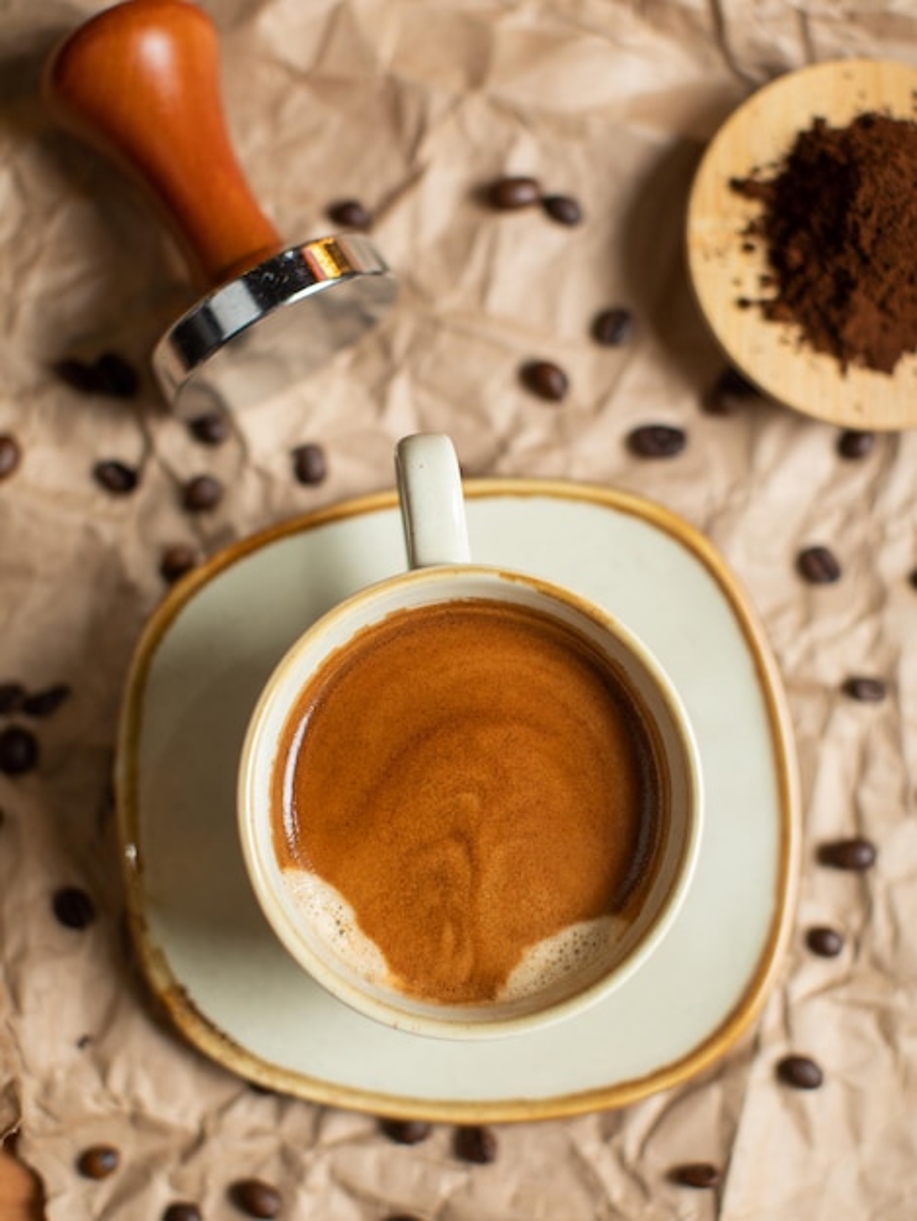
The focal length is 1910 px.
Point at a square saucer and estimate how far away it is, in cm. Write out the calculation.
Location: (223, 907)
Edge pixels: (118, 820), (797, 802)
Size in the image = sqrt((797 - 118)^2 + (820 - 802)^2) = 679 px
Physical size: about 15.0 cm
Depth = focal length * physical size / size in the image = 1910 * 15.0 / 679 = 42.2 cm
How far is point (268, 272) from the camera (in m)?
0.419
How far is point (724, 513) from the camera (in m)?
0.459
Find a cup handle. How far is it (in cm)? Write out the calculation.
Location: (432, 500)
Edge pixels: (422, 433), (439, 562)
Size in the image = sqrt((439 - 422)^2 + (562 - 433)^2) = 130 px
Physical size: about 2.5 cm
Depth = focal length * physical size / size in the image = 1910 * 2.5 / 130 = 36.7 cm
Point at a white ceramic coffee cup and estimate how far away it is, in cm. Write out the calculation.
Location: (449, 586)
Edge pixels: (420, 433), (496, 1036)
Size in the image = sqrt((496 - 420)^2 + (1036 - 433)^2) = 608 px
Physical size: about 11.9 cm
Depth = focal length * physical size / size in the image = 1910 * 11.9 / 608 = 37.4 cm
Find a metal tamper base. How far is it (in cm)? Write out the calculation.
Location: (274, 324)
Edge pixels: (162, 389), (383, 260)
Size in the image = sqrt((383 - 162)^2 + (389 - 260)^2) = 256 px
Physical size: about 5.8 cm
Depth = focal length * physical size / size in the image = 1910 * 5.8 / 256 = 43.3 cm
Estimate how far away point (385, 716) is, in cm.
39.6
